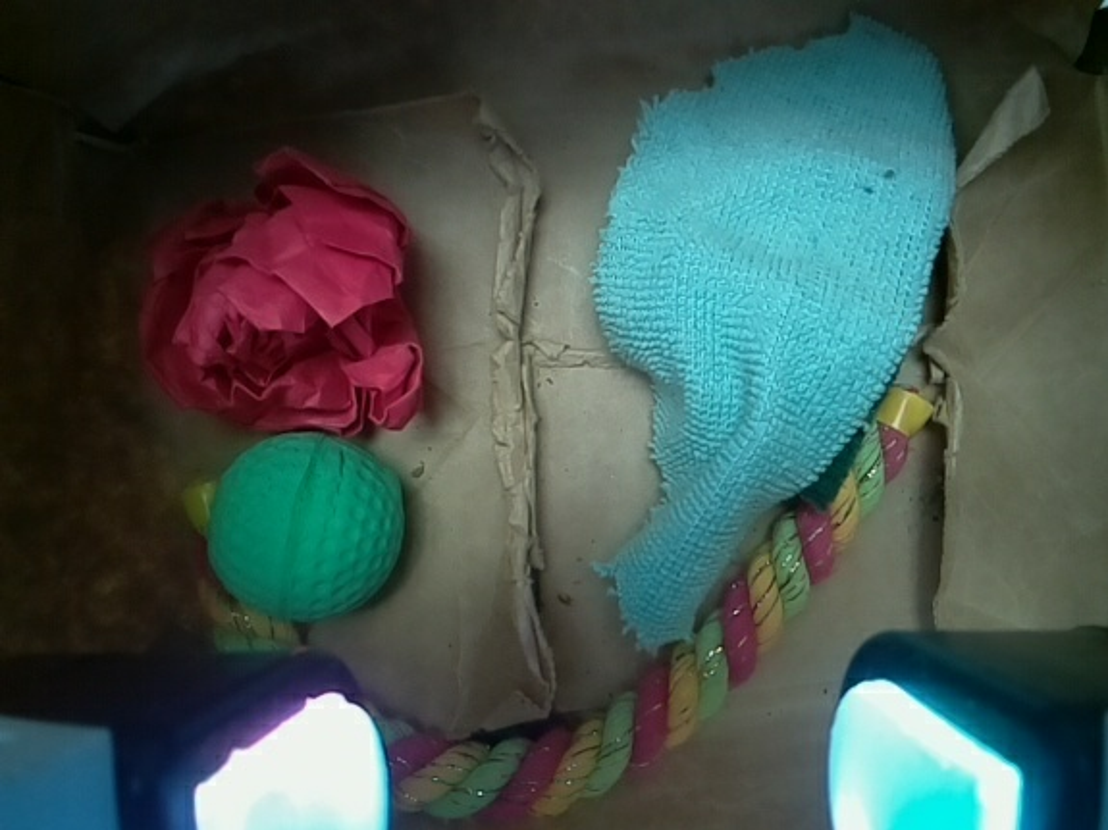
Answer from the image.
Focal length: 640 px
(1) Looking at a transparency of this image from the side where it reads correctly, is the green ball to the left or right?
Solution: Left
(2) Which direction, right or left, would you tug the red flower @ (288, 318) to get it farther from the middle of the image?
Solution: Left
